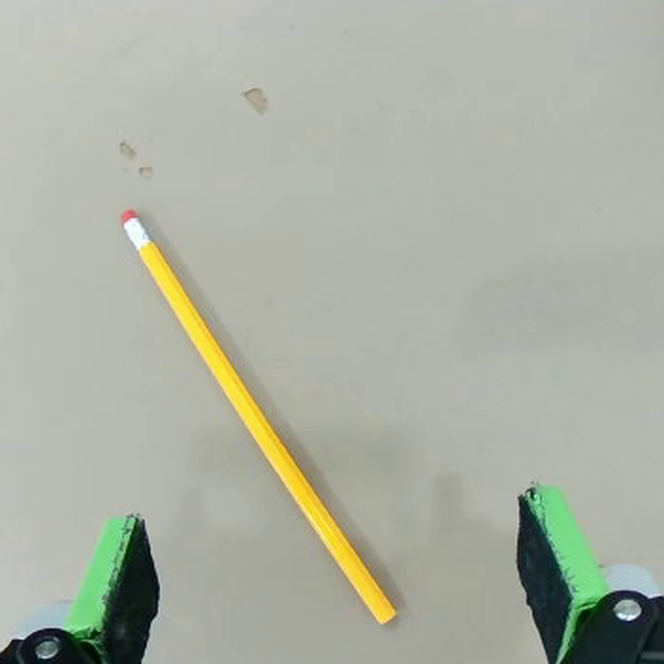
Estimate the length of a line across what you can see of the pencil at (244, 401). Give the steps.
Physical span ≈ 18.6 cm
Edge pixels: (122, 214), (389, 622)
Span in pixels = √((389 - 122)² + (622 - 214)²) = 488 px
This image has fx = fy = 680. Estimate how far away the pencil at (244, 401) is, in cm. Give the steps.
Distance from the camera = focal length × physical span / span in pixels = 680 × 18.6 / 488 = 25.9 cm
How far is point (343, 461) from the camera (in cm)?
24.5
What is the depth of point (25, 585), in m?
0.26
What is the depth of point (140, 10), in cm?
27.8
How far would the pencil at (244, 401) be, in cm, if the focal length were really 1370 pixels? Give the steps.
Distance from the camera = focal length × physical span / span in pixels = 1370 × 18.6 / 488 = 52.2 cm
